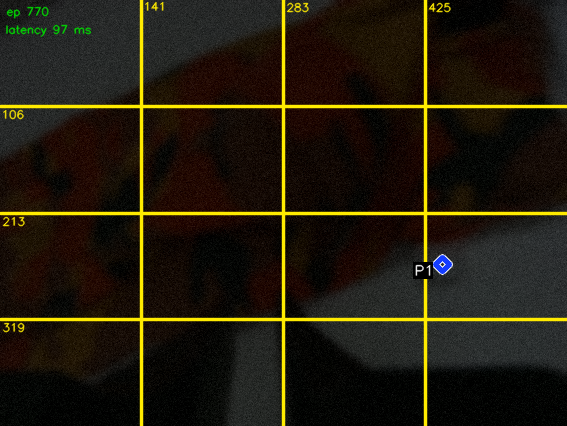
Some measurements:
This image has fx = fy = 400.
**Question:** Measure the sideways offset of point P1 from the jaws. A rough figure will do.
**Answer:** right 111 mm

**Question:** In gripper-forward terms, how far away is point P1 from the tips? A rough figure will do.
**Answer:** 70 mm

